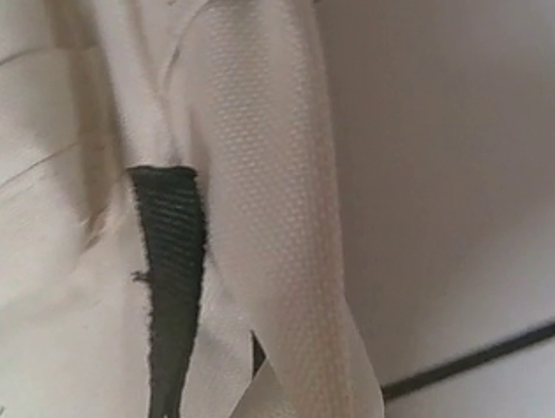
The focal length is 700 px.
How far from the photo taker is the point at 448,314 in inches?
6.30

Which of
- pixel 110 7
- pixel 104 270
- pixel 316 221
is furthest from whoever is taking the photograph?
pixel 104 270

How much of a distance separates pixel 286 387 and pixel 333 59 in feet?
0.355

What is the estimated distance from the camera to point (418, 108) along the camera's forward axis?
0.539 ft

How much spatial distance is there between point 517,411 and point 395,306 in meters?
0.037

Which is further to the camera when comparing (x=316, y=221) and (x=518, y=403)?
(x=518, y=403)

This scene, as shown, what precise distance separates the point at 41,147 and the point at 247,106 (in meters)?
0.079

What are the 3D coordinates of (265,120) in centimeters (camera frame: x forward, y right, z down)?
(9.5, -0.2, -1.2)

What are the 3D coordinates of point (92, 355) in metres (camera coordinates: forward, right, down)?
(0.183, -0.048, 0.038)

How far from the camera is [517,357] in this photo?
0.151 metres

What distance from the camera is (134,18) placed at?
0.139 meters

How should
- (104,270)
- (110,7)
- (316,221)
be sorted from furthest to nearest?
(104,270)
(110,7)
(316,221)

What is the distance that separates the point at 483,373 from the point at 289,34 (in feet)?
0.316

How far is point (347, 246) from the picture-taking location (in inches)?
6.90

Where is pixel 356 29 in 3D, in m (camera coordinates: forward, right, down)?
(0.173, 0.020, -0.045)

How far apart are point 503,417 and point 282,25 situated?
4.10 inches

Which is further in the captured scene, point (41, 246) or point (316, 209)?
point (41, 246)

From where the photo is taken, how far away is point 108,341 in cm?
18.0

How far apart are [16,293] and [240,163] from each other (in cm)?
10.8

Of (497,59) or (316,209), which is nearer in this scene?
(316,209)

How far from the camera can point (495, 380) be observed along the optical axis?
6.05 inches

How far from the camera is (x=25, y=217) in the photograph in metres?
0.166

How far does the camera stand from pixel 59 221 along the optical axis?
164 millimetres
